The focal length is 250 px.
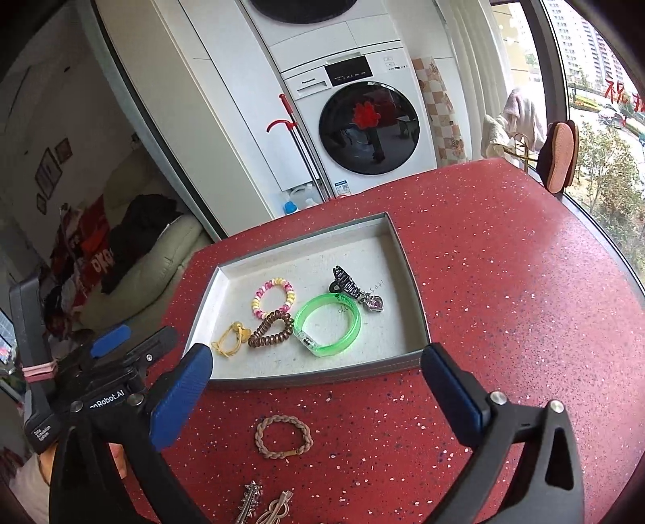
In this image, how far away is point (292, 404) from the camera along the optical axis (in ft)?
0.74

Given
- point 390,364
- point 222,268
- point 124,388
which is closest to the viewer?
point 124,388

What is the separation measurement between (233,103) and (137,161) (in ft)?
2.47

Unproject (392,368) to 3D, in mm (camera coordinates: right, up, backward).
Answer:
(68, -82, -200)

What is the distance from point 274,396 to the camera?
240 millimetres

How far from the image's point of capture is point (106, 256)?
142.9 cm

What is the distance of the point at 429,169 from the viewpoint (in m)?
1.14

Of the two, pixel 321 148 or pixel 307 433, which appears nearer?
pixel 307 433

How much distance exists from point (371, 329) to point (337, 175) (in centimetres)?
112.3

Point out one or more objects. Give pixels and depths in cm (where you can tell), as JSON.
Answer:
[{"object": "brown spiral tie", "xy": [272, 331]}, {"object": "brown braided bracelet", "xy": [284, 437]}, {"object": "heart charm", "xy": [375, 303], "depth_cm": 26.2}, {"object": "pink-yellow bead bracelet", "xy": [274, 296]}, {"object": "green bangle", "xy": [327, 325]}, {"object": "yellow hair tie", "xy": [230, 337]}]

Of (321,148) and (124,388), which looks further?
(321,148)

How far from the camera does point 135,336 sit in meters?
1.07

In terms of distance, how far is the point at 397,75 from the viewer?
81.2 centimetres

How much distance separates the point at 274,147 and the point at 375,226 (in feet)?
3.40

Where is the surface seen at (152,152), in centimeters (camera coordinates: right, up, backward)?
(-73.4, 55.2, -83.3)

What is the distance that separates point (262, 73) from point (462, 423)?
130.0 cm

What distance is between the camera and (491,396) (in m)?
0.06

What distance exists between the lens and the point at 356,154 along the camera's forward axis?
112.6cm
